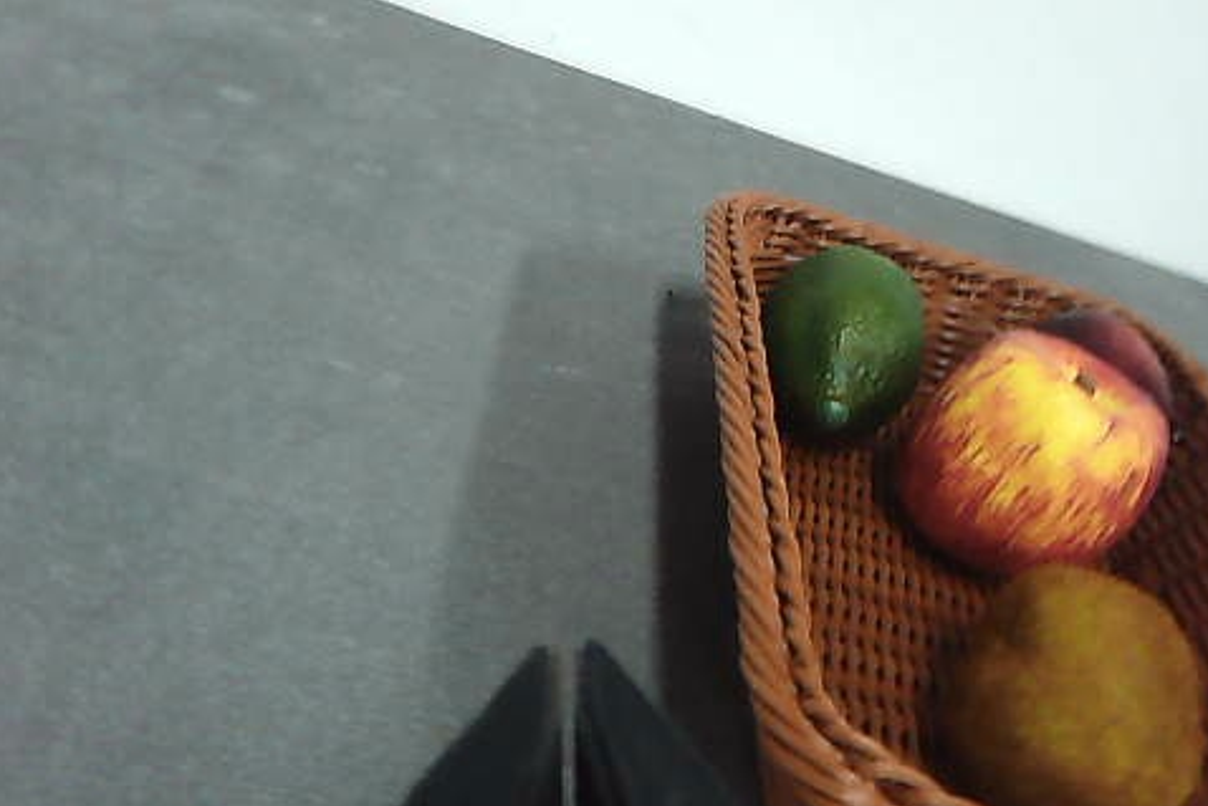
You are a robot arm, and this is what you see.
Edge to edge, how wide is the red-yellow apple?
A) 31 mm B) 45 mm C) 66 mm D) 21 mm
Answer:
C
how far the yellowish fruit near column 1075, row 701 from the red-yellow apple near column 1032, row 448
A) 88 mm B) 46 mm C) 170 mm D) 24 mm
Answer:
A
Which is further off, the yellowish fruit or the green lime?
A) the yellowish fruit B) the green lime
Answer:
B
